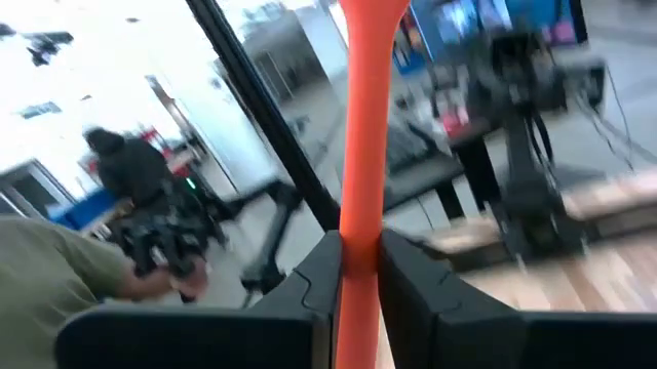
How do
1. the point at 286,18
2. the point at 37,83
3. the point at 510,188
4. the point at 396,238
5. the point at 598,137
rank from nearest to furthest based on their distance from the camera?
the point at 396,238 → the point at 510,188 → the point at 598,137 → the point at 37,83 → the point at 286,18

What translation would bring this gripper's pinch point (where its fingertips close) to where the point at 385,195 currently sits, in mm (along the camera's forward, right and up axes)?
(861, 156, -9)

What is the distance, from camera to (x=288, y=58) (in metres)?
5.15

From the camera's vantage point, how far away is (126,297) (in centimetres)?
64.7

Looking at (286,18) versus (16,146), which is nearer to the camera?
(16,146)

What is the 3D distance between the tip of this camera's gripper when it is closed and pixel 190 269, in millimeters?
564

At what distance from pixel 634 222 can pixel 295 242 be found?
2.56m

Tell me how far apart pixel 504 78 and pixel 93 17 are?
4.54m

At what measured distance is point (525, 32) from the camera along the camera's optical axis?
399 millimetres

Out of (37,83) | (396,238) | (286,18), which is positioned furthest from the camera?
(286,18)

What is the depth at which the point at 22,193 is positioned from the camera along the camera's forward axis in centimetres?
369.4

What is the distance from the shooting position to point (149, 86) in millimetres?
3947

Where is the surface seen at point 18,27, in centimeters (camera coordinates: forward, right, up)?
(318.3, -298.4, 153.3)

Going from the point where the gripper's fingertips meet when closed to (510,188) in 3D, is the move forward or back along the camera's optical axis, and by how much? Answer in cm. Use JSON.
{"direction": "forward", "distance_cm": 48.4}

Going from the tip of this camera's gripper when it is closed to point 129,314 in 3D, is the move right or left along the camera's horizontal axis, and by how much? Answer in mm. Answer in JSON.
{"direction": "left", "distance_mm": 31}

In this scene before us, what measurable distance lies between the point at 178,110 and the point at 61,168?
1.53 meters

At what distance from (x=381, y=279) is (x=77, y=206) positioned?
135.79 inches

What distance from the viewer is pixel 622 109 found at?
7.609ft

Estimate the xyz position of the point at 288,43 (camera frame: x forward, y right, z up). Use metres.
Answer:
(5.095, -0.609, 2.197)

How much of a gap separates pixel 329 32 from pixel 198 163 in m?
2.85

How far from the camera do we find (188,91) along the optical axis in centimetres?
402.9

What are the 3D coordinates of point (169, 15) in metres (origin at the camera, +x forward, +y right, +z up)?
(3.717, -1.792, 1.924)

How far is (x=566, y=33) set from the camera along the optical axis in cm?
68.9

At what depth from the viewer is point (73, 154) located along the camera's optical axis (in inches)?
154.73

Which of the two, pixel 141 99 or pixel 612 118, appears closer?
pixel 612 118

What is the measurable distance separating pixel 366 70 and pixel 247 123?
442.0cm

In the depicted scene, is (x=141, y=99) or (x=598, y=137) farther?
(x=141, y=99)
